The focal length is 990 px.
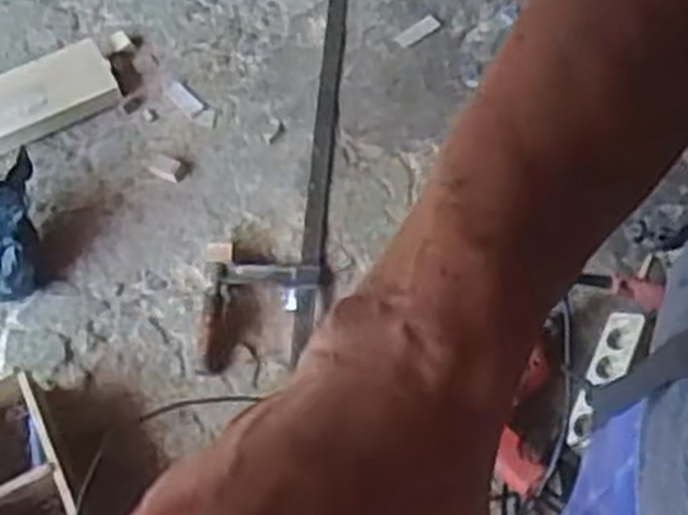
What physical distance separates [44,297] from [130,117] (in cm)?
32.5

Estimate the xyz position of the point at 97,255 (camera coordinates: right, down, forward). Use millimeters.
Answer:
(-363, -5, 1494)

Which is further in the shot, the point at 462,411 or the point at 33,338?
the point at 33,338

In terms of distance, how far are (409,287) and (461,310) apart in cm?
1.9

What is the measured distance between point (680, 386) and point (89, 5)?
4.840ft

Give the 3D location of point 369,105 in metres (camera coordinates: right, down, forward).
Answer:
(0.042, -0.245, 1.576)

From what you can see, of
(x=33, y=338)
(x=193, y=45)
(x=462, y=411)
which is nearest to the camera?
(x=462, y=411)

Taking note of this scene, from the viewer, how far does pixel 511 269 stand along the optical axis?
273mm

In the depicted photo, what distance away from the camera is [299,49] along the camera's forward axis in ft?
5.369

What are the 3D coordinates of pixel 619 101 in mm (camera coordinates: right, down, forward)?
(92, -52, 324)

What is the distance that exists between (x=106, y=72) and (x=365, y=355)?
4.577 ft

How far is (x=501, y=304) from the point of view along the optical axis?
26.5 centimetres

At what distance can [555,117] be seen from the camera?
317mm

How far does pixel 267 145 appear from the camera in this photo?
1.550 metres

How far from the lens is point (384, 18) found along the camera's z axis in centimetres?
164.0

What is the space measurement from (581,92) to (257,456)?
164 millimetres

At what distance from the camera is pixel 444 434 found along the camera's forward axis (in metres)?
0.247

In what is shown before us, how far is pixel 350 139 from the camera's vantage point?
5.082ft

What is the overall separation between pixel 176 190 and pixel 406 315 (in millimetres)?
1299

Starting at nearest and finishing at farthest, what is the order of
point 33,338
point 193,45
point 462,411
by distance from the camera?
point 462,411
point 33,338
point 193,45

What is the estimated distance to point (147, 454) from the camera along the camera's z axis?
136.0 cm
